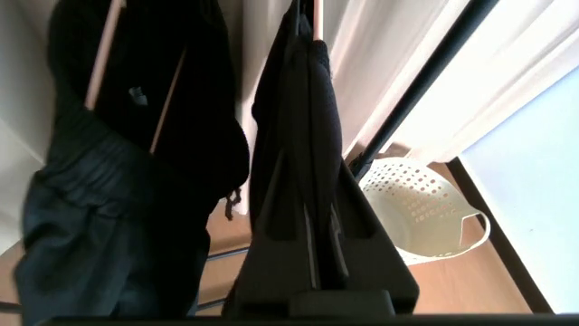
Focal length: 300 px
Question: How much distance separates the camera from pixel [479, 184]? I need it in centimetres. Format: JSON
Answer: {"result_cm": 140.9}

Question: What distance separates pixel [384, 199] from pixel [479, 184]? I need it in centimetres. Format: JSON
Answer: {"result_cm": 49.2}

Question: Find the real distance, not the image one, between pixel [573, 234] and pixel [441, 184]. I need it in centimetres. Format: JSON
Answer: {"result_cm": 46.8}

Question: Where along the depth axis is pixel [528, 164], counting from the camera? I need it in centimetres. Format: JSON
Answer: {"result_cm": 116.6}

Question: Which has the larger depth value, pixel [466, 295] or pixel [573, 234]? Format: JSON
Answer: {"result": "pixel [466, 295]"}

Question: Checking: how far is pixel [528, 164] from pixel [466, 295]? I need it in centimetres. Format: JSON
Answer: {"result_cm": 60.1}

Question: Tell me which of pixel [384, 199] and pixel [488, 103] is more distant from the lens. Format: JSON
Answer: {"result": "pixel [384, 199]"}

Question: Depth reading at pixel [441, 184]? I need it in centimetres. Format: JSON
Answer: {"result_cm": 115.5}

